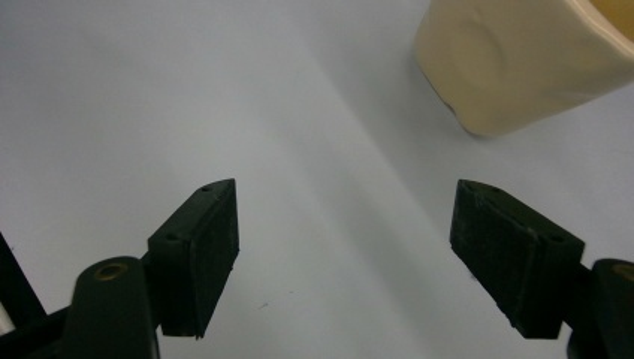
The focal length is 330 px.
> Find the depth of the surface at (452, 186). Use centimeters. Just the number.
20.0
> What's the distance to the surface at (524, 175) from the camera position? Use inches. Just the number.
7.8
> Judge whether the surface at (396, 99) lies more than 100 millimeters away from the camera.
Yep
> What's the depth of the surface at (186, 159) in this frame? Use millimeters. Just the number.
210
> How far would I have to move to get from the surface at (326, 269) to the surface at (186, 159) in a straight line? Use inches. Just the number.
4.5
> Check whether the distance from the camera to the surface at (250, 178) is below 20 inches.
Yep
